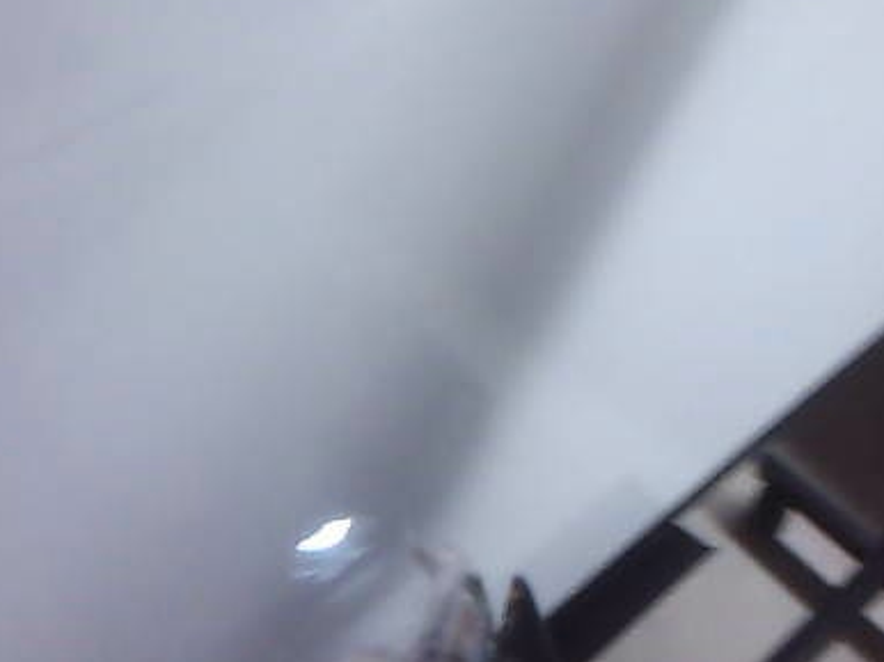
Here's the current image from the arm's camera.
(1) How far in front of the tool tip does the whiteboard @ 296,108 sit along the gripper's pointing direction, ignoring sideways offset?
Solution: That'd be 22.5 centimeters.
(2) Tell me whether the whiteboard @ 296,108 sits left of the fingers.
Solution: yep
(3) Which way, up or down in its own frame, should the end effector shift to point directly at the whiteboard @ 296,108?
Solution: Move the gripper down.
